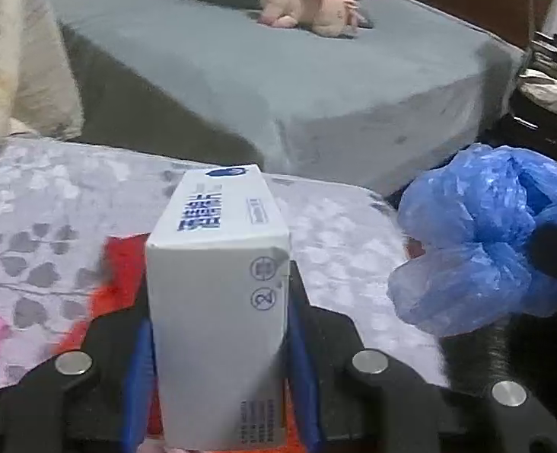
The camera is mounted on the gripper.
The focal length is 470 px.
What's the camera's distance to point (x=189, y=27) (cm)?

104.1cm.

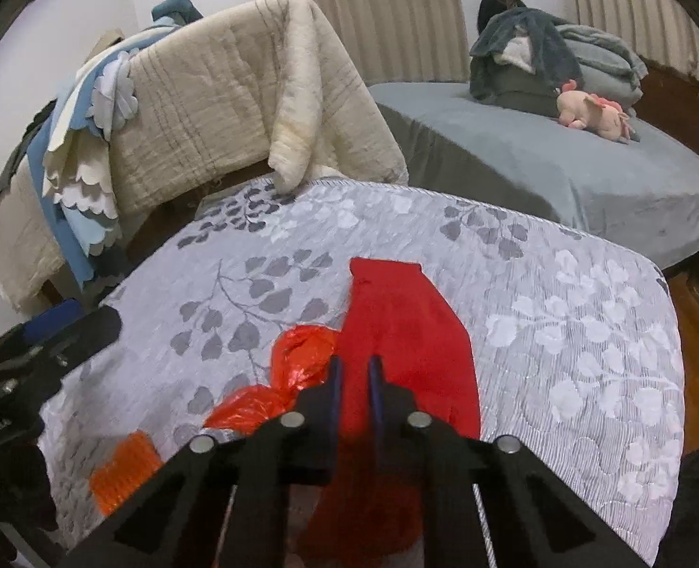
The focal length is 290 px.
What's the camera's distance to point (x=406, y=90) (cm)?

127.9cm.

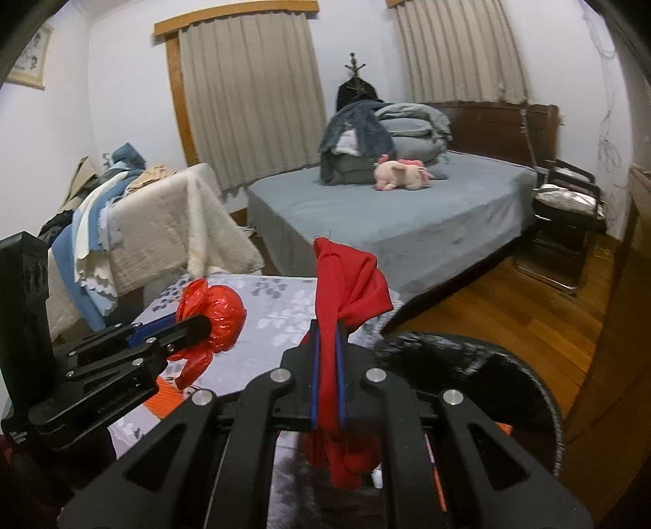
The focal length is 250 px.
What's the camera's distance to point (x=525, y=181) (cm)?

116.8cm.

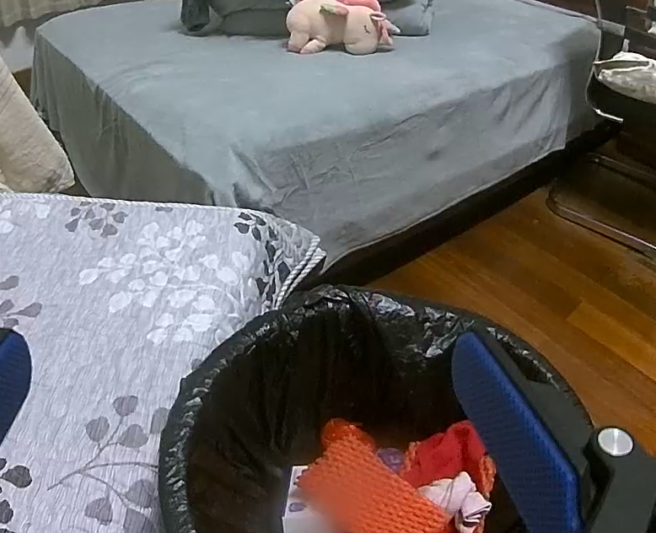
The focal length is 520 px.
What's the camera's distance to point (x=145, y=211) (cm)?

62.9cm.

